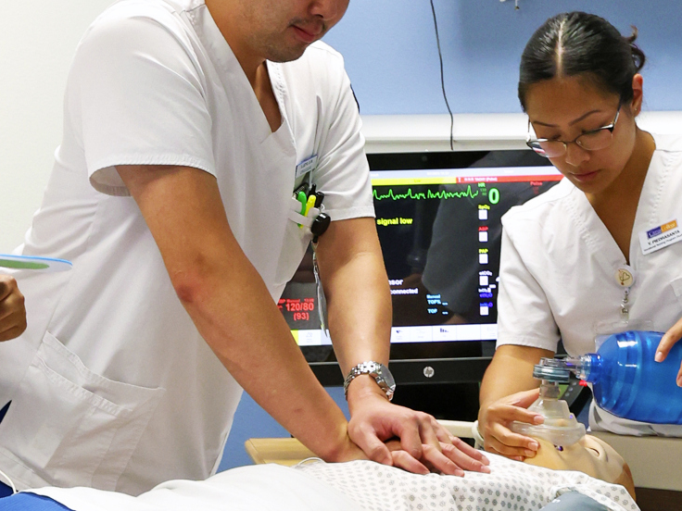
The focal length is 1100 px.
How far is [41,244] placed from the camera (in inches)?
50.2

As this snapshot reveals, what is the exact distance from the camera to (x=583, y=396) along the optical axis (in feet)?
7.82

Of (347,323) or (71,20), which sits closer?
(347,323)

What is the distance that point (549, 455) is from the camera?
4.33ft

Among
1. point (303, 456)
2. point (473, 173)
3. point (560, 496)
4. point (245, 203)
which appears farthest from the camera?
point (473, 173)

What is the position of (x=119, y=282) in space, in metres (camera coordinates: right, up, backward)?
(-0.25, -0.03, -1.23)

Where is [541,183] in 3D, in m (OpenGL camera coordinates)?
(0.45, 0.16, -2.47)

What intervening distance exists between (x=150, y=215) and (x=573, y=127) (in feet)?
2.71

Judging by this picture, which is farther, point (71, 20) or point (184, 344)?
point (71, 20)

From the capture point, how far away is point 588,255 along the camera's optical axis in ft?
5.95

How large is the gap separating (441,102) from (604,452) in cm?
162

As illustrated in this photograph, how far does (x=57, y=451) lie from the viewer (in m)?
1.25

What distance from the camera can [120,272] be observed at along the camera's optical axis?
1.23m

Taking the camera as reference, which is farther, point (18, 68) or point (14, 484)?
point (18, 68)

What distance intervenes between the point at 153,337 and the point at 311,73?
404 mm

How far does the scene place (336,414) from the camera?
3.72ft

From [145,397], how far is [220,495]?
1.19 ft

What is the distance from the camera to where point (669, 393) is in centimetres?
149

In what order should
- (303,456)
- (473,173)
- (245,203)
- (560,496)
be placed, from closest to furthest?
(560,496), (245,203), (303,456), (473,173)

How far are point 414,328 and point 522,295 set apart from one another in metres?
0.67

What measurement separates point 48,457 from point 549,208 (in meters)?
0.99

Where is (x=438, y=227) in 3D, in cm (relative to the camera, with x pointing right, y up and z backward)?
(22, 6, -251)

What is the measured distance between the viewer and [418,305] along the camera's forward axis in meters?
2.51
